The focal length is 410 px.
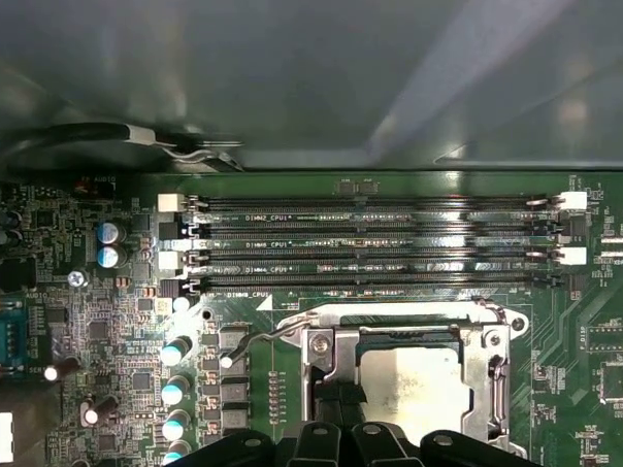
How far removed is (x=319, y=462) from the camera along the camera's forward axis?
90mm

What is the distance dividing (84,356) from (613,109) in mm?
191

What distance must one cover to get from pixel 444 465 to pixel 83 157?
0.144 meters

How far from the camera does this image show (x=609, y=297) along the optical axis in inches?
6.68

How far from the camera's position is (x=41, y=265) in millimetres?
161

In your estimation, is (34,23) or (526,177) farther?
(526,177)

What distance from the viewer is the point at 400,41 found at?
2.54 inches

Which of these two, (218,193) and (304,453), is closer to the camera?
(304,453)

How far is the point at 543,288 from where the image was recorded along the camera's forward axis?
0.545ft

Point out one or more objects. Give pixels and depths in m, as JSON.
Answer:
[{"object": "cpu", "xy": [414, 389], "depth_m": 0.158}]

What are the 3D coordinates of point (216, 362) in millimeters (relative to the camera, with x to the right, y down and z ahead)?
(-38, 52, 162)

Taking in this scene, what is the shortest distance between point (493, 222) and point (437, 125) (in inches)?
2.92

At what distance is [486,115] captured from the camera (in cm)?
9.9

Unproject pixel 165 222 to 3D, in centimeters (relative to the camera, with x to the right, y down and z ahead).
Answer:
(-5.2, -0.4, 14.6)

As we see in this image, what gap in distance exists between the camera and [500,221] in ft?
0.541

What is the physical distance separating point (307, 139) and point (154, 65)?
62 millimetres

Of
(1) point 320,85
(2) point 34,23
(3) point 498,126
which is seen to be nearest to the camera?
(2) point 34,23

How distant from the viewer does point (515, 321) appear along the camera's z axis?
167 mm
